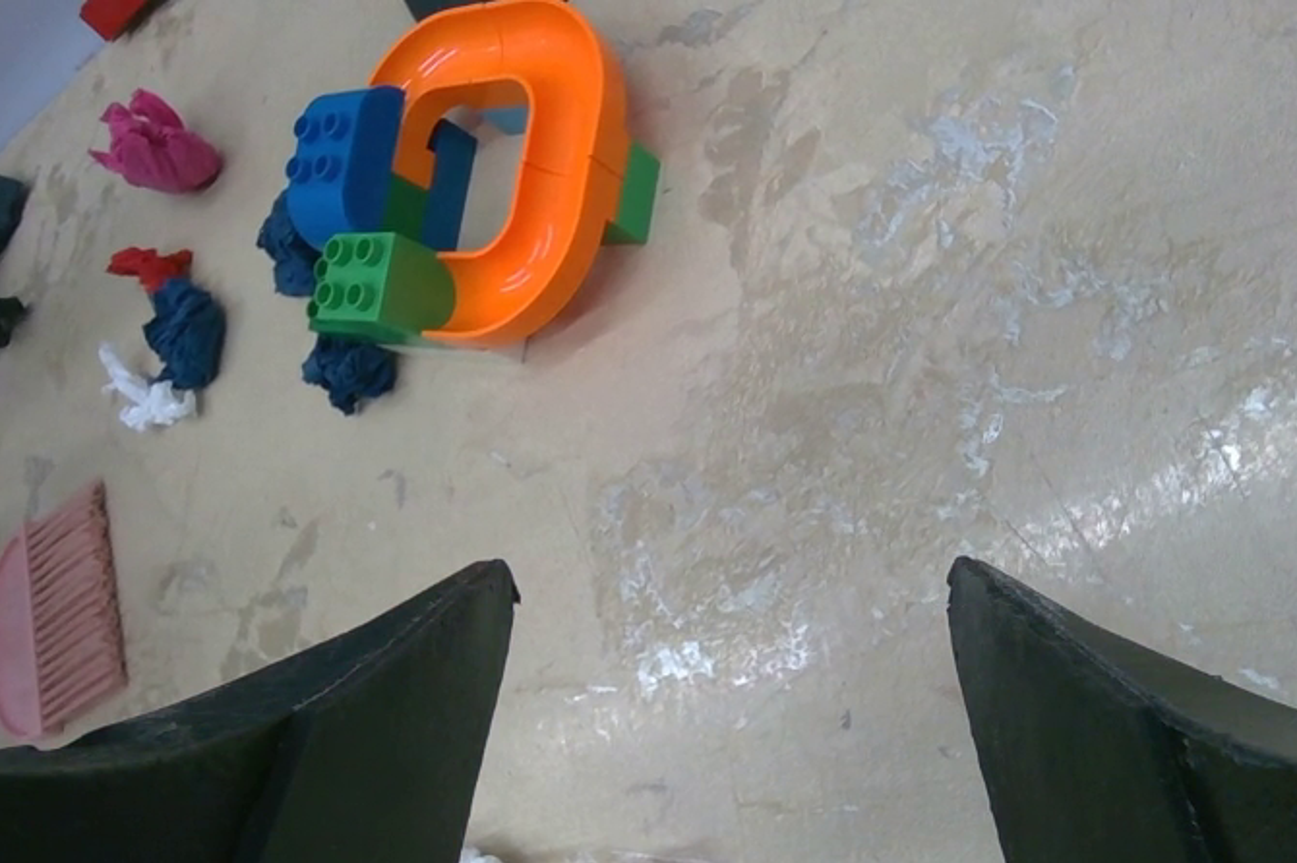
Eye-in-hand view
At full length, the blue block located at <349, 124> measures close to 2.2 inches.
